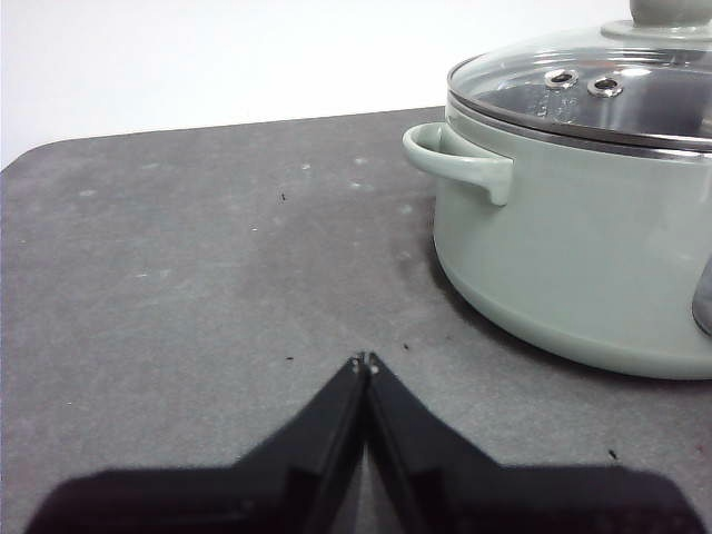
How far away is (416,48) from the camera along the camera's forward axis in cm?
75.0

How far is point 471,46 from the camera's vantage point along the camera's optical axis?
2.501ft

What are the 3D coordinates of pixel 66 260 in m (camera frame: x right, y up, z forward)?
(-0.248, 0.006, 0.422)

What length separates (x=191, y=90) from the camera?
0.714m

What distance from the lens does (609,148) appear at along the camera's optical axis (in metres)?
0.215

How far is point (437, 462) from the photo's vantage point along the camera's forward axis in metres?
0.078

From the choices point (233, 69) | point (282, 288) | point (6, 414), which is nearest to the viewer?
point (6, 414)

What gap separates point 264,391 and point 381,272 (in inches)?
5.49

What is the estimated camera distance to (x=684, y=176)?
20.5 cm

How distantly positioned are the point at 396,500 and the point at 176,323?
293 millimetres

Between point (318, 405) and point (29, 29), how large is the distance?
755 millimetres

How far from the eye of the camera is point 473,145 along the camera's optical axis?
0.267m

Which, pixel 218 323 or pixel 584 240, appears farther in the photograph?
pixel 218 323

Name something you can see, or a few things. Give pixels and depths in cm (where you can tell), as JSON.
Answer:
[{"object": "sage-green steamer", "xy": [569, 244], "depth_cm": 24.1}, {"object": "glass lid", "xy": [590, 96]}]

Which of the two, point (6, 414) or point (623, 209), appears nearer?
point (623, 209)

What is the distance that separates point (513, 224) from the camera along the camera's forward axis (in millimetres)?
258

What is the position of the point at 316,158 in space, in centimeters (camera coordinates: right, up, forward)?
(-5.7, 13.1, 60.6)

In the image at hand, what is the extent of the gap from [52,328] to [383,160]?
0.375 m
